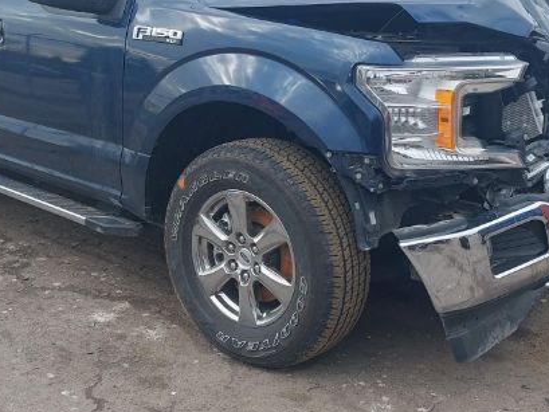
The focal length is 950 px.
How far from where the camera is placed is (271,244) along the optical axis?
3.59 meters

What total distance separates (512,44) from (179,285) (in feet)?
5.37

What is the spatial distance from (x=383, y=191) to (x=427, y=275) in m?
0.33

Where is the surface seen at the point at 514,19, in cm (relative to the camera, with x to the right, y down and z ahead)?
(87, -68, 346)

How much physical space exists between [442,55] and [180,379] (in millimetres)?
1587

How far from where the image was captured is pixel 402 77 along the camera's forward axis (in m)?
3.28

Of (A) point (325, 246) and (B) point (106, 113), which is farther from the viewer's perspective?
(B) point (106, 113)

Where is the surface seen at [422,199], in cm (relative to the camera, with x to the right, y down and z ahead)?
(54, -3, 352)

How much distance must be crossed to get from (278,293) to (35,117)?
1702 mm

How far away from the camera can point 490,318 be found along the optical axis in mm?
3555

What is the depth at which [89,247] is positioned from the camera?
5.35m

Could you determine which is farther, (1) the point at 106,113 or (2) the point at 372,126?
(1) the point at 106,113

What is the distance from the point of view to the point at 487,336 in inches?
140

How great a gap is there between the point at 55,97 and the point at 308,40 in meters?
1.52

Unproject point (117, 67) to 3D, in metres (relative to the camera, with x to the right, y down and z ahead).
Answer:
(-0.69, -0.60, 4.07)

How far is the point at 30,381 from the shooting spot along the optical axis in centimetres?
371

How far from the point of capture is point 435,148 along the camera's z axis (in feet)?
10.9

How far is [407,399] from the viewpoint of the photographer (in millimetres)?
3585

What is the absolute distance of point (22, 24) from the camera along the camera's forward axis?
4527mm

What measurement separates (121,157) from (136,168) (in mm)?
110

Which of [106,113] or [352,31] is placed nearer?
[352,31]
